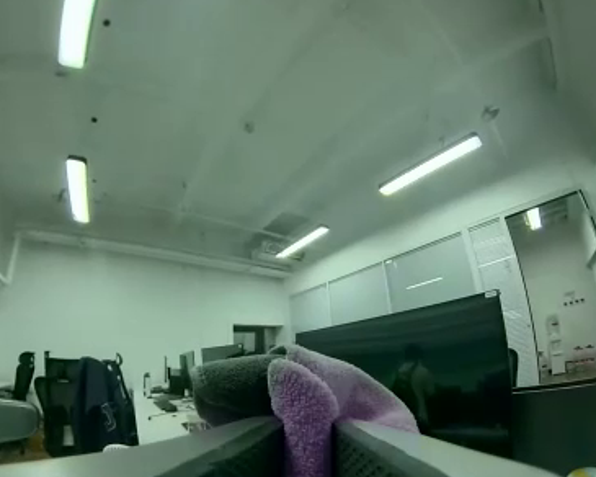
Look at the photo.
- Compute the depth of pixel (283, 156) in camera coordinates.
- Pixel (283, 156) sits about 3.48 m away.
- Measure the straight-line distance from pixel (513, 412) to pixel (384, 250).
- Best guess: 3.68 m.
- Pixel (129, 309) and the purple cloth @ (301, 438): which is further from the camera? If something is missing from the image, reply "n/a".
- Pixel (129, 309) lies farther out.
